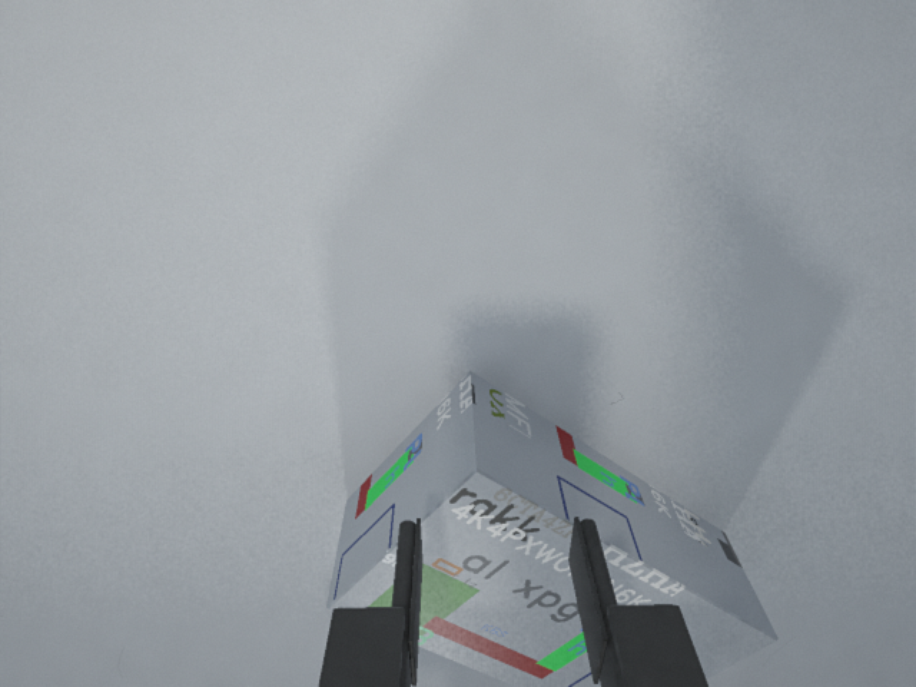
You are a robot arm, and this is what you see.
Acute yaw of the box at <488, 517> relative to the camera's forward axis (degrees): 50
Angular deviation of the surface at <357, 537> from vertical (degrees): 0
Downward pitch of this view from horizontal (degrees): 58
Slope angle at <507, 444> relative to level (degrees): 90
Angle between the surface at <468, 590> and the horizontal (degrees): 0
